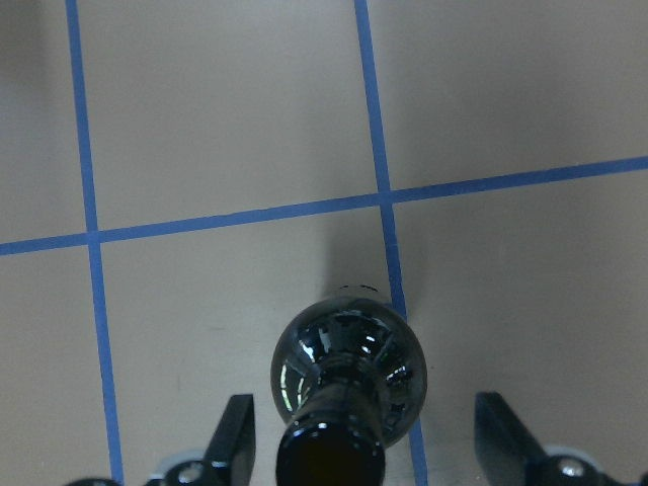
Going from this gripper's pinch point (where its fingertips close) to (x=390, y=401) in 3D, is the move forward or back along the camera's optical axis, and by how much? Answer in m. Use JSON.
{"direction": "forward", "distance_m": 0.035}

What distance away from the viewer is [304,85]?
0.37 meters

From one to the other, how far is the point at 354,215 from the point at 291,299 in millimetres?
83

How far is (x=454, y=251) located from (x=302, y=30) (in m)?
0.21

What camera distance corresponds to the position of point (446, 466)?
1.166ft

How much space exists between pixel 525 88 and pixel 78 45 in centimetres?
36.4

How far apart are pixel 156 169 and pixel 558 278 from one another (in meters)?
0.33

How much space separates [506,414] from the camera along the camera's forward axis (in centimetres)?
13.5

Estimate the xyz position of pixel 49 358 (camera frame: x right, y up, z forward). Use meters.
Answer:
(-0.229, -0.096, 0.383)

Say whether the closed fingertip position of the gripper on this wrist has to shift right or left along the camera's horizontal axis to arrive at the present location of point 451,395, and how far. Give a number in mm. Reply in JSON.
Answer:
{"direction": "right", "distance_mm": 82}

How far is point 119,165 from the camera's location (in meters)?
0.38

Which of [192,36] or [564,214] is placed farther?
[192,36]

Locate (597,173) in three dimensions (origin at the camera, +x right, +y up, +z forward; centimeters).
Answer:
(20.3, 5.2, 35.3)

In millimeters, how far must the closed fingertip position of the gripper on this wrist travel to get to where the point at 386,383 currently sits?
37

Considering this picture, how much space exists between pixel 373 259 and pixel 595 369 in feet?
0.61

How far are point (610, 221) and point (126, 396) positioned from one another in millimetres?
401

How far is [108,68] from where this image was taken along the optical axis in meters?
0.39

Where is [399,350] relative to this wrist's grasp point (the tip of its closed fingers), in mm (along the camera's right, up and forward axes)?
(19, 11, 45)

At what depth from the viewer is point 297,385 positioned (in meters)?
0.19

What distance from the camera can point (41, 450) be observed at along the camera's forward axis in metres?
0.38

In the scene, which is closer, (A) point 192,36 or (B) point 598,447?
(B) point 598,447

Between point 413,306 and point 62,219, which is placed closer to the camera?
point 413,306

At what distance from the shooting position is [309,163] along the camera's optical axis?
371 mm

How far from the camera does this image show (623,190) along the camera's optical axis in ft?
1.15

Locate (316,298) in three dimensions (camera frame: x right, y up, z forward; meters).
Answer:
(-0.009, -0.044, 0.367)
